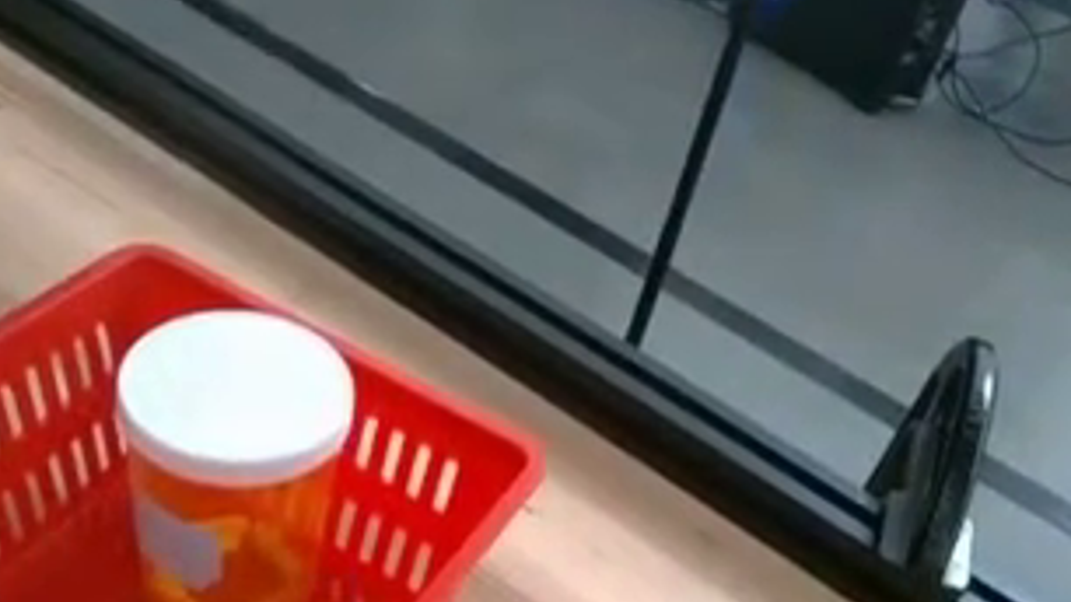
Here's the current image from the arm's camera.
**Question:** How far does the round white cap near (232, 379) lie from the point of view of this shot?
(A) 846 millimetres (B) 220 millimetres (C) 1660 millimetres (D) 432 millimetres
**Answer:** (B)

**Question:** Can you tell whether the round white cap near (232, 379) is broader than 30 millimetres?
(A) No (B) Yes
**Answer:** (B)

